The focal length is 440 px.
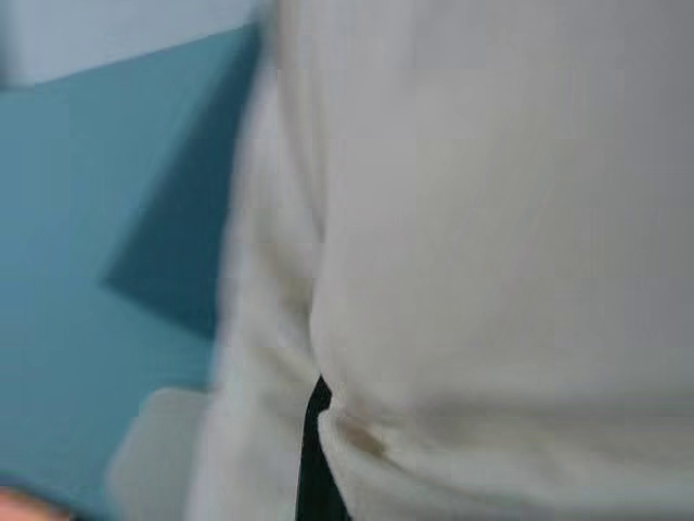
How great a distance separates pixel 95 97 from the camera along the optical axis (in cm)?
87.8

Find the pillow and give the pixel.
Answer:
[488, 240]
